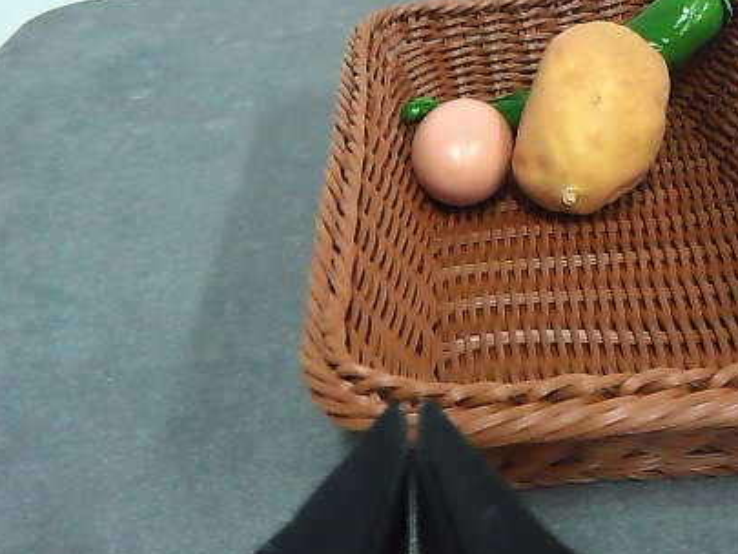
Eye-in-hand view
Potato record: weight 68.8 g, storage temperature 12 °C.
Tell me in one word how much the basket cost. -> Unknown
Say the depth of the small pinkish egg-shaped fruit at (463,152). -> 0.33m
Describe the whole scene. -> A brown woven basket sits on a grey surface, holding a pinkish egg-like object, a yellowish-tan potato and some shiny green items that look like peppers. The dark tips of a gripper reach in from the bottom of the view, near the basket's rim.
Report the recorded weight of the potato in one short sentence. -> The potato's recorded weight is 68.8 g.
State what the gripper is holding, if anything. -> The gripper doesn't appear to be holding anything.
